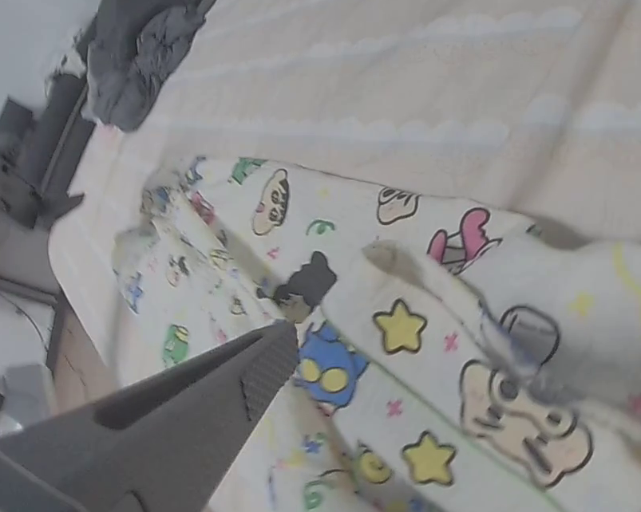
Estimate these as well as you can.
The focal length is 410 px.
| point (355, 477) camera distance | 20.9 centimetres |
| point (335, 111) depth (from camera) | 30.7 centimetres |
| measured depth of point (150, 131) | 68.4 centimetres |
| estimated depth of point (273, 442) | 22.9 centimetres |
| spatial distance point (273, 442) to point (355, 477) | 4.6 centimetres |
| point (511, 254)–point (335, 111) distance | 19.4 centimetres |
